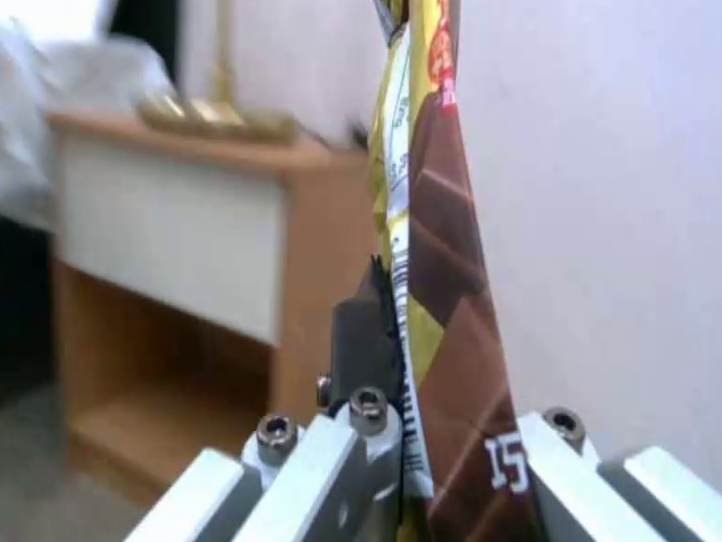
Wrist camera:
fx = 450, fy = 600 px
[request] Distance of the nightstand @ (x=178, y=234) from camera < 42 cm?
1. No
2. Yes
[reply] 1
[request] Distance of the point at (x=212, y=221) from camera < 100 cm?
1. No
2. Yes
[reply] 2
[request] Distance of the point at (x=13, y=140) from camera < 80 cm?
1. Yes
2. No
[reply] 1
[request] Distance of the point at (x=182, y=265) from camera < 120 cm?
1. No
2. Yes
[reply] 2
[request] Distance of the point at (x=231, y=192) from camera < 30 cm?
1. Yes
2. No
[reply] 2
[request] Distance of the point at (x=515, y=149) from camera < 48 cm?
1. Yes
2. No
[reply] 2
